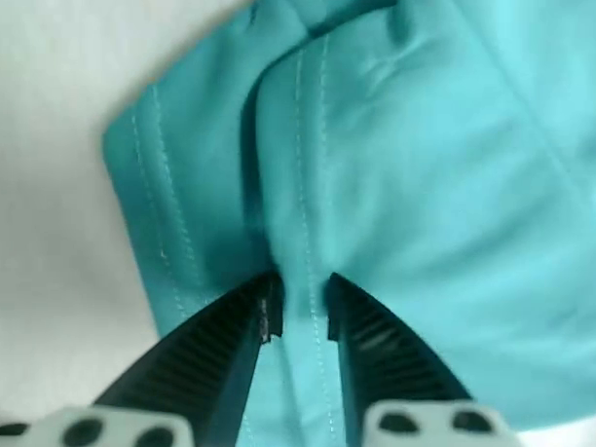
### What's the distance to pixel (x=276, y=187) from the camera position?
approx. 0.116m

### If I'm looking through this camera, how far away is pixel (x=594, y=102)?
approx. 0.123m

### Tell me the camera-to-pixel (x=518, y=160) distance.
approx. 0.124m

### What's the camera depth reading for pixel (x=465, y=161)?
approx. 0.122m

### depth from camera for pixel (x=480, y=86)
approx. 0.117m

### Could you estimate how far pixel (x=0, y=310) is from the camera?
approx. 0.120m

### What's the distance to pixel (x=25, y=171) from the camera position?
approx. 0.110m

